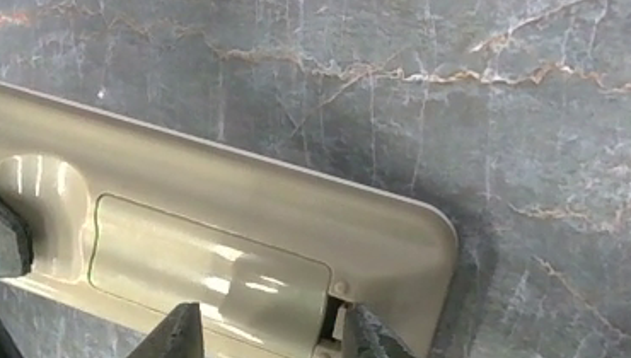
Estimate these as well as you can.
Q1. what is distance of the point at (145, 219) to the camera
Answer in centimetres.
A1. 15.9

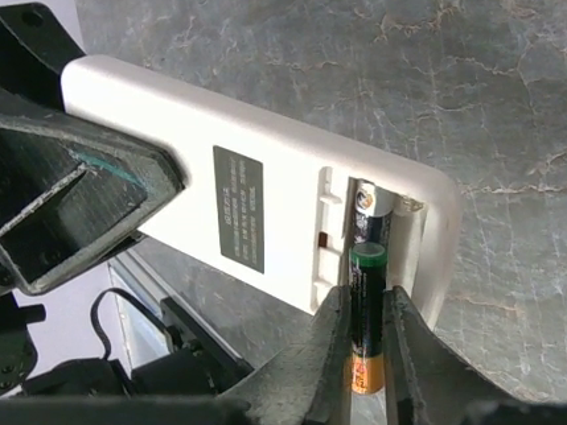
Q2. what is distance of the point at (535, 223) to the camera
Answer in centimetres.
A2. 19.2

